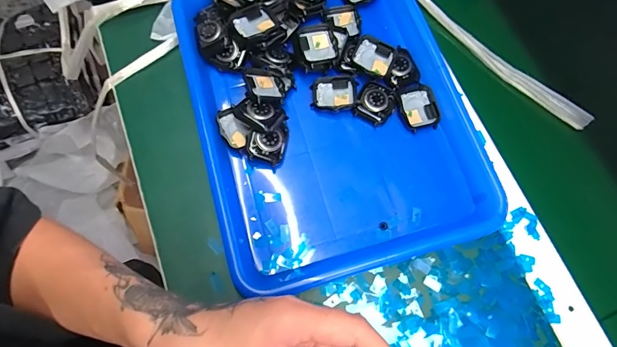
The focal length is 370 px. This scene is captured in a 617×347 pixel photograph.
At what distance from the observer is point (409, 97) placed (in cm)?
37.8

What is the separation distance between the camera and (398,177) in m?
0.36

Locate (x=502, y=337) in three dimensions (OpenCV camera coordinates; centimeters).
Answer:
(16.6, 14.0, 31.7)

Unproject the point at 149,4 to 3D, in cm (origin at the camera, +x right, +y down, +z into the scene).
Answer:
(-17.2, -18.3, 40.1)

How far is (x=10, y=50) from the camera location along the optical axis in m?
0.94

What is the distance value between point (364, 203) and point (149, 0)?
12.22 inches

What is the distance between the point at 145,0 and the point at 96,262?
277mm

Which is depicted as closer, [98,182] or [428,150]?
[428,150]

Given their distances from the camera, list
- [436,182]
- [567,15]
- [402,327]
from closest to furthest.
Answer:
[402,327] → [436,182] → [567,15]

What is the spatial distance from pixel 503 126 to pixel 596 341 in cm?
31.3

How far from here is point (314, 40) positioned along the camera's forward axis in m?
0.38

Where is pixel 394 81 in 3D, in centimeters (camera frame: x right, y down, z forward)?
(8.8, -9.5, 38.1)

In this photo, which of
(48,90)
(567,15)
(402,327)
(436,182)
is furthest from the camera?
(567,15)

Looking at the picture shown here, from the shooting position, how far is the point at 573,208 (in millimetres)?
489

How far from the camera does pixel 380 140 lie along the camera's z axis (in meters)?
0.37

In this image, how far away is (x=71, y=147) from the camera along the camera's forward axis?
1.01 metres

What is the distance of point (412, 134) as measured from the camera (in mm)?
370

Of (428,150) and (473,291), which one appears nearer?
(473,291)

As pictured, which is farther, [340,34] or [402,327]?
[340,34]

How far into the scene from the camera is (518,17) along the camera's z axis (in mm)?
2228

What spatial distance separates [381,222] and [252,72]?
193mm

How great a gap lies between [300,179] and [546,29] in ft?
8.23

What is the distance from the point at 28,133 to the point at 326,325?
108.1 centimetres
